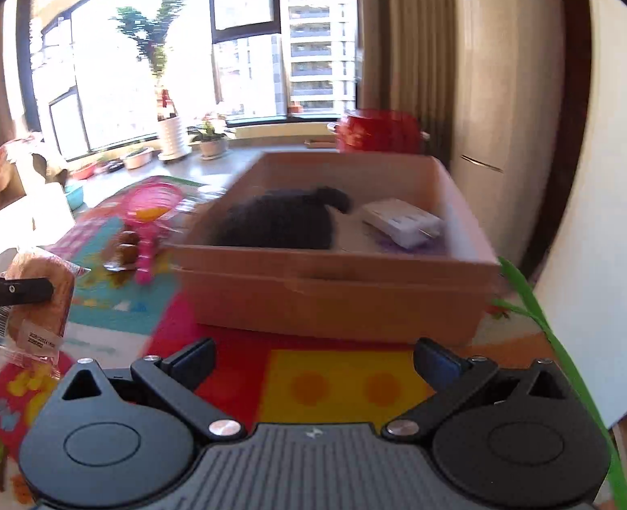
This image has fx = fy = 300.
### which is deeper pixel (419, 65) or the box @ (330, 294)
pixel (419, 65)

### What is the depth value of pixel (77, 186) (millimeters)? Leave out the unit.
1913

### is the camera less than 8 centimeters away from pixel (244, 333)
No

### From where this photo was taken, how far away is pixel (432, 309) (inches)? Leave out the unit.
6.4

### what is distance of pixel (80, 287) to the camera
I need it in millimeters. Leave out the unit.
241

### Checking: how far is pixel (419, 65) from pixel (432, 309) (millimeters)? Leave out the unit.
954

